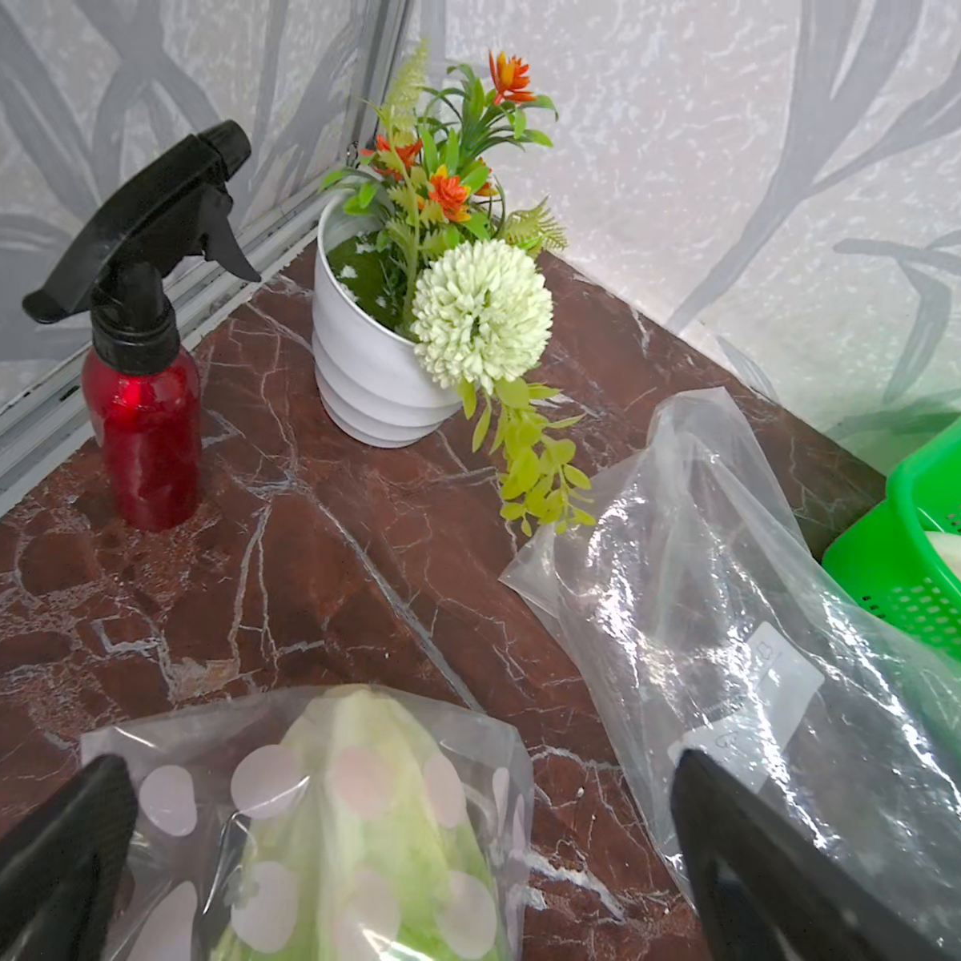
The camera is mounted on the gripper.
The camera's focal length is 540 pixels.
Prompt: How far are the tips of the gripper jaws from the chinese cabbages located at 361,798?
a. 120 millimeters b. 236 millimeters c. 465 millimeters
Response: a.

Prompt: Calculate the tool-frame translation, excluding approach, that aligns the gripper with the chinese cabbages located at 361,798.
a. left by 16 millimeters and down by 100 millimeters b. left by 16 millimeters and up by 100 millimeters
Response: a.

